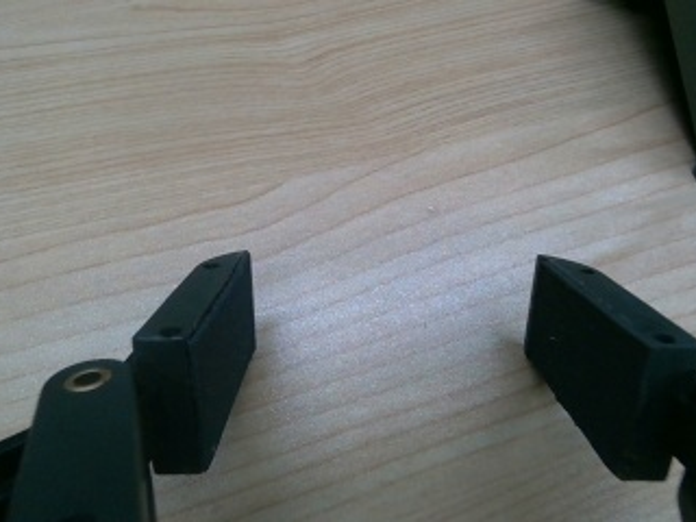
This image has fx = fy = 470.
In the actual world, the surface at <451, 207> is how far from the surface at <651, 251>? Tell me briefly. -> Somewhere around 0.05 m.
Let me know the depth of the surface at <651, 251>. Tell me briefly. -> About 0.13 m from the camera.
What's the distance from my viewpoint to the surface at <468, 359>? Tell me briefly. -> That's 0.11 m.
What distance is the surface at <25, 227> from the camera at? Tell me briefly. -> Roughly 0.13 m.
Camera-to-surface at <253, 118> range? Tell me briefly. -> The surface at <253, 118> sits about 0.15 m away.
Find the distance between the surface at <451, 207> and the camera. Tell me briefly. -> That's 0.13 m.
